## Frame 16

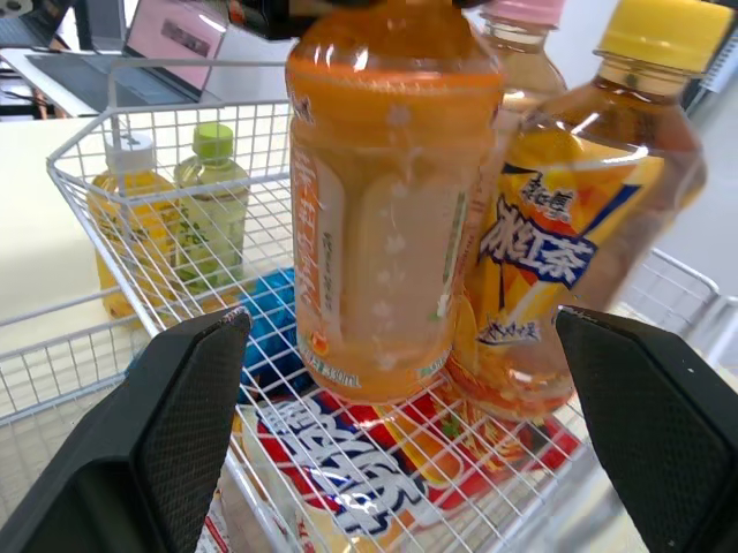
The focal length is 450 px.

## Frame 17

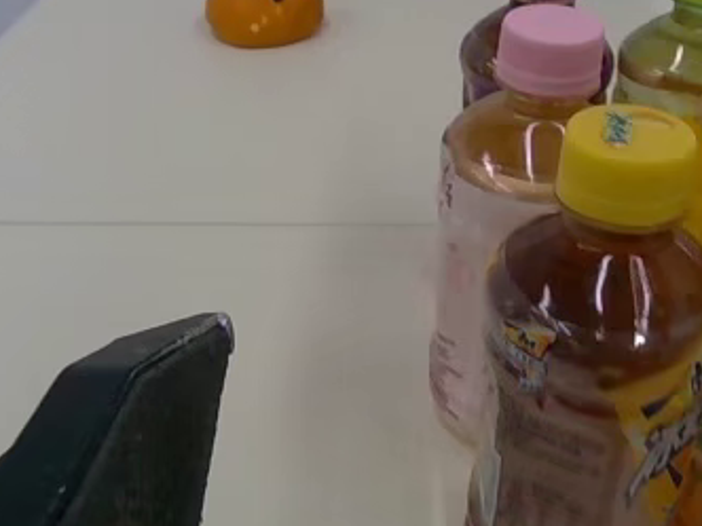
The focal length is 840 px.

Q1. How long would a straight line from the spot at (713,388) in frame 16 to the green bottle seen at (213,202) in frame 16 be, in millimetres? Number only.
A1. 335

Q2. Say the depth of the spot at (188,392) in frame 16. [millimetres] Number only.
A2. 69

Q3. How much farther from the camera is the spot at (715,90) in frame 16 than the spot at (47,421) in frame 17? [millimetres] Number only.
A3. 417

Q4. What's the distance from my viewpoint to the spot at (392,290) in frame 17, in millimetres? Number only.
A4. 396

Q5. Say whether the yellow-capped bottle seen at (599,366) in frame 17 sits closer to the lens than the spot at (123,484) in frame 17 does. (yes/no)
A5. no

